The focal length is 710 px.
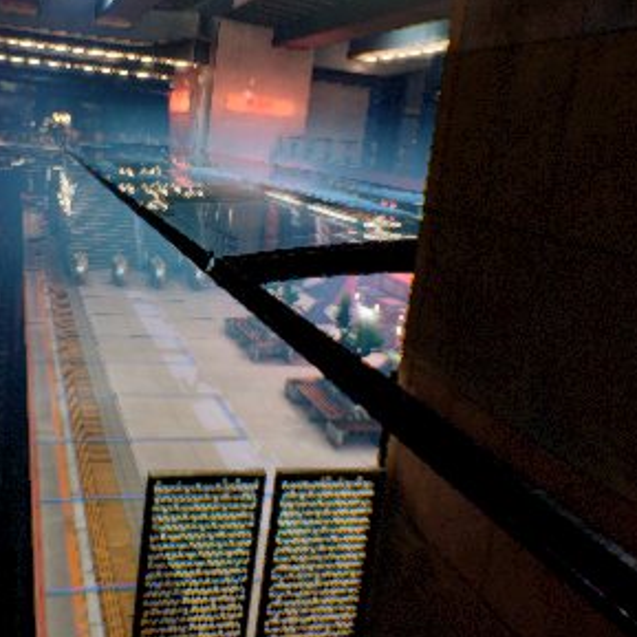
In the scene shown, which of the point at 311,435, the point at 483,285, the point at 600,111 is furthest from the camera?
the point at 311,435

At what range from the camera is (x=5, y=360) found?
25571 mm

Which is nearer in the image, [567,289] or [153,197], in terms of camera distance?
[567,289]

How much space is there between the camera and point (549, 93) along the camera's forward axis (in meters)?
5.63

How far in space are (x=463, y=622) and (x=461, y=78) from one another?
4.75 metres

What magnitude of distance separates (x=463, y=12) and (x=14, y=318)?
1159 inches

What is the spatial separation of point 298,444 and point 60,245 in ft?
90.4

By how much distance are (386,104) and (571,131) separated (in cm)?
4667

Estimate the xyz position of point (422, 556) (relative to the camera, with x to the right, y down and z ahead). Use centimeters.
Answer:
(88, 217, 720)

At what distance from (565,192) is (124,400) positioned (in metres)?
17.3

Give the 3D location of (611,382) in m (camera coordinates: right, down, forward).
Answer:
(1.87, 0.38, 5.19)

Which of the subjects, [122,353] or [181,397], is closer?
[181,397]

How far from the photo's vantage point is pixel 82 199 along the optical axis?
41.2 metres

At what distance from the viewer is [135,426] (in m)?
19.1

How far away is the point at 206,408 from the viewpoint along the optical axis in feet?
69.3

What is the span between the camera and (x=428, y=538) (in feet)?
23.3

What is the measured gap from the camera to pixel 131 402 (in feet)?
67.6

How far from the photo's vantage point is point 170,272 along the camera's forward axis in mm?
39438

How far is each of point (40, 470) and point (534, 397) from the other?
1327cm

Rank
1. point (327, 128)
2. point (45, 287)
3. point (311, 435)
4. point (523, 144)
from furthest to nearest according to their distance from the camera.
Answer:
point (327, 128) > point (45, 287) > point (311, 435) > point (523, 144)

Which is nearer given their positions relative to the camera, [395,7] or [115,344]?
[115,344]

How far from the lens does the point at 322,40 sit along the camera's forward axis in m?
38.7

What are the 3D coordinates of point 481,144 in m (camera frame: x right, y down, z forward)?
(1.37, -1.55, 6.37)
